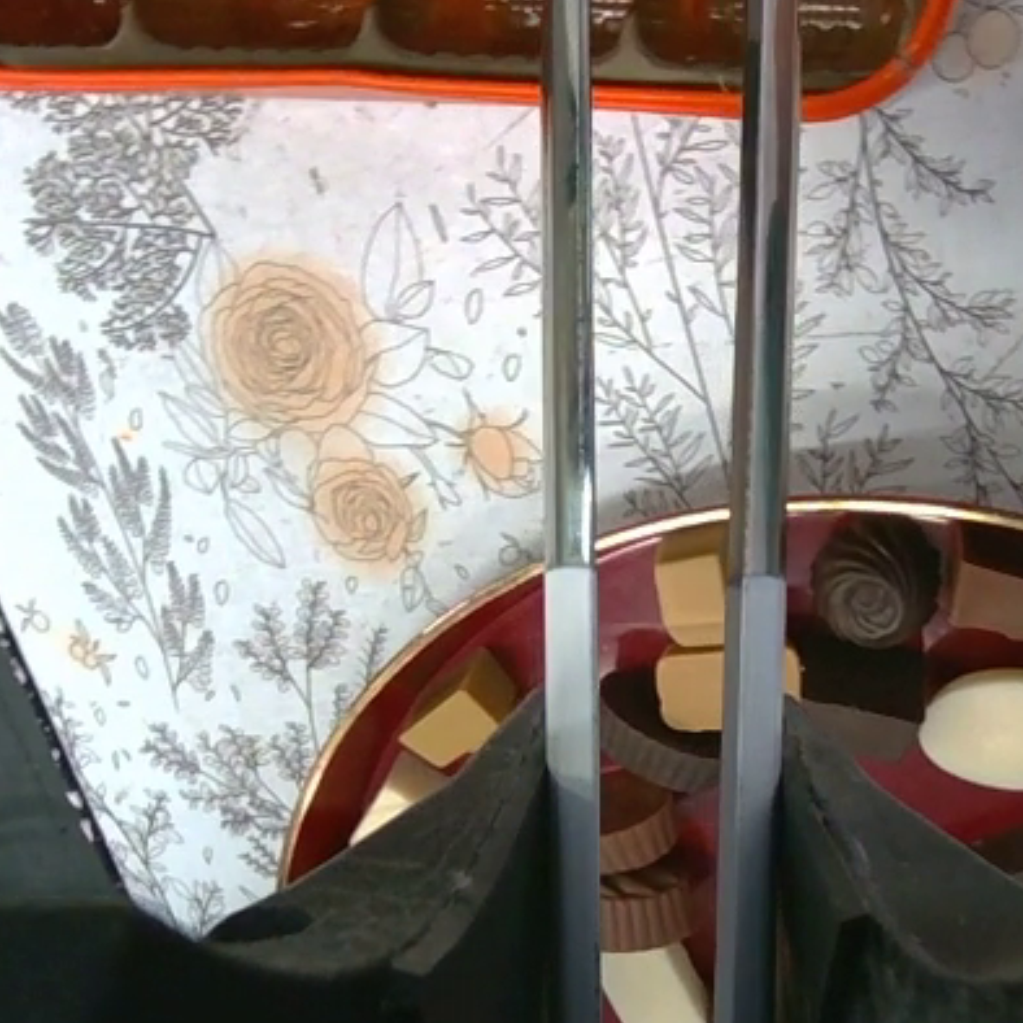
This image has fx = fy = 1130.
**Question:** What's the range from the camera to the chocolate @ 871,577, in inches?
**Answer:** 9.2 in

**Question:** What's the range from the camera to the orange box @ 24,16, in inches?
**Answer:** 7.9 in

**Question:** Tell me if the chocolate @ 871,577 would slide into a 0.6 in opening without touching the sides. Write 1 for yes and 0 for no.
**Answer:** 0

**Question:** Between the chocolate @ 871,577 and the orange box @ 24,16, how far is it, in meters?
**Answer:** 0.191 m

